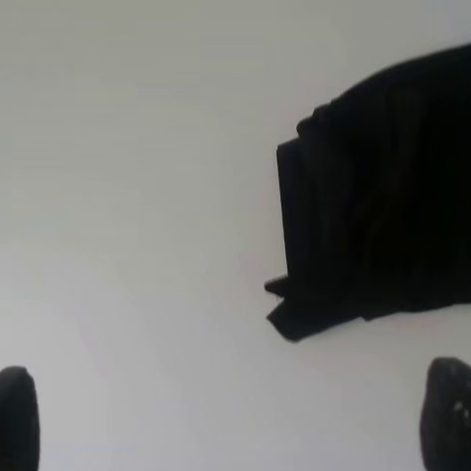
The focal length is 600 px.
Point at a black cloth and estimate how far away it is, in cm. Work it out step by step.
Location: (399, 170)
Endpoints: (391, 67), (391, 313)
Span in pixels = 313 - 67 = 246 px
Actual span ≈ 17.0 cm
Depth = focal length * actual span / span in pixels = 600 * 17.0 / 246 = 41.5 cm
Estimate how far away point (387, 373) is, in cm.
40.6
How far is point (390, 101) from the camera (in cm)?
41.0
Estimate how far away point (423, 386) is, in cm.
40.2
